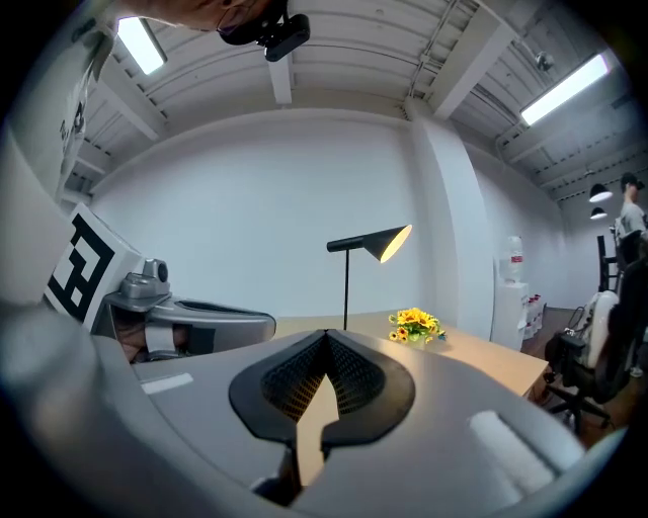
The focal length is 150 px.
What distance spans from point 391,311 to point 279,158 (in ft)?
5.024

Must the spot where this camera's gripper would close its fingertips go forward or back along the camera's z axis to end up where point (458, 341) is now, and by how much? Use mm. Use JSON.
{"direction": "forward", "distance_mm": 374}

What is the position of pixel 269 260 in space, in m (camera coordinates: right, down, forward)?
(-0.403, 0.031, 1.079)

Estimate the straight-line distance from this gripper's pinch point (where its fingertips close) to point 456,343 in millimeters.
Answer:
731

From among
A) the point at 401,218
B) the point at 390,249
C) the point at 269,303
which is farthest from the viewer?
the point at 401,218

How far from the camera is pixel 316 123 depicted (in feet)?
3.946

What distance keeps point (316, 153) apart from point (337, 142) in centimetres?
23.8

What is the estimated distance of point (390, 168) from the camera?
1.198 m

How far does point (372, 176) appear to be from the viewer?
1.179 meters

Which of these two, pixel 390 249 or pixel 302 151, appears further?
pixel 302 151

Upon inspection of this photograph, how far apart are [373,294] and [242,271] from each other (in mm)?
991

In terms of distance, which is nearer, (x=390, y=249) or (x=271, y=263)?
(x=390, y=249)

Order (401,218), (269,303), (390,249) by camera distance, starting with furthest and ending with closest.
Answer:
(401,218) > (269,303) > (390,249)

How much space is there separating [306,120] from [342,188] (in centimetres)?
85.0

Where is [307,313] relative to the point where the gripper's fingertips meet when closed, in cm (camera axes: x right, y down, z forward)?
(-12.1, 35.8, 95.5)

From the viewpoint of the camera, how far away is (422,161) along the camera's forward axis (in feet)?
3.788

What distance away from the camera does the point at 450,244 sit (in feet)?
3.188

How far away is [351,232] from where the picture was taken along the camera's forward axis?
3.702ft

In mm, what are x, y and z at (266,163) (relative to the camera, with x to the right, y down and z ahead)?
(-496, -791, 1141)

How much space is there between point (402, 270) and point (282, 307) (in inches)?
37.36

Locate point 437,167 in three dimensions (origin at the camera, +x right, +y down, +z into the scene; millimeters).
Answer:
(937, -739, 997)

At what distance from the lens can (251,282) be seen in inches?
41.66

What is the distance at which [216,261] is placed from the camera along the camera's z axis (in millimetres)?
1055

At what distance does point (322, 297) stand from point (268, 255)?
0.498 meters

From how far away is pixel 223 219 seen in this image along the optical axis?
108.5 cm

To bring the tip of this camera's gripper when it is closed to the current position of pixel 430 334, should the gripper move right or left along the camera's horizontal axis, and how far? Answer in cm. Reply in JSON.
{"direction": "right", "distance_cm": 39.0}

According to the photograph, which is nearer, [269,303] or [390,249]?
[390,249]
